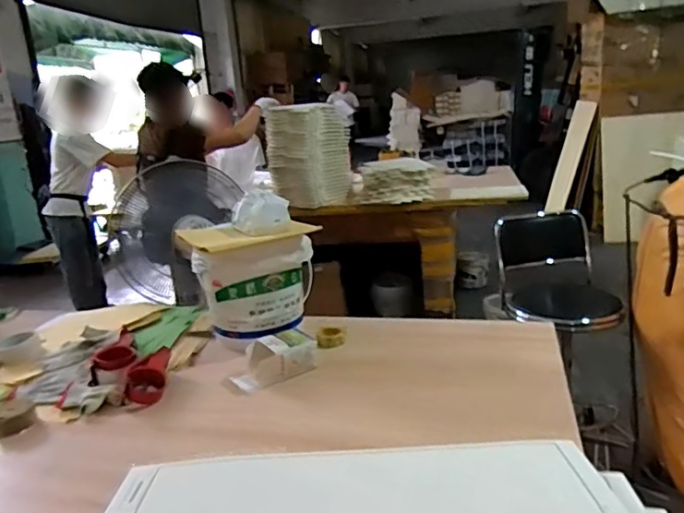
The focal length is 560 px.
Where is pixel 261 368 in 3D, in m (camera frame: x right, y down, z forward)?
(-0.156, 0.218, 1.090)

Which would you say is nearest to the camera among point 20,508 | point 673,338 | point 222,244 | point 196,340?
point 20,508

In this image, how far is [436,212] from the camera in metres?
2.851

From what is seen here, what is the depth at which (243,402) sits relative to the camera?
1.063 meters

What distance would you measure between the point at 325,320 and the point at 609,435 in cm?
123.3

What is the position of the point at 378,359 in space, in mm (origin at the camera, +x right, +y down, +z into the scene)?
(77, 220, 1197)

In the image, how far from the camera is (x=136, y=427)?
99.7cm

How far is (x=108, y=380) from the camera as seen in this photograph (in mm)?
1158

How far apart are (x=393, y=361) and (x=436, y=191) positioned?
164.6cm

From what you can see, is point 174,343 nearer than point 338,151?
Yes

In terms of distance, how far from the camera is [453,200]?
272.3 cm

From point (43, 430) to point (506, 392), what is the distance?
0.867 m

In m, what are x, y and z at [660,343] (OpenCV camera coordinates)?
(0.878, 0.240, 1.546)

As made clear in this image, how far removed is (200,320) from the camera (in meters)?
1.450

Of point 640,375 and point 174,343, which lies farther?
point 640,375

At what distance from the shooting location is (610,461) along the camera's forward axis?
1.939 m

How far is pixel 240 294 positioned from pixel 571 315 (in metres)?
1.100

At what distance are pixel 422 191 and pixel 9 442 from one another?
208.7 centimetres

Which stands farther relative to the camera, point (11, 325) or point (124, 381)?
point (11, 325)

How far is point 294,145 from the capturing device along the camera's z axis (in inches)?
109.48

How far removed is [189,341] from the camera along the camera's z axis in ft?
4.357

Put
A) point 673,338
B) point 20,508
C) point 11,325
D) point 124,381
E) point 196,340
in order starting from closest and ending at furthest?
1. point 20,508
2. point 124,381
3. point 196,340
4. point 673,338
5. point 11,325

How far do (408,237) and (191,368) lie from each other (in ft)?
6.119
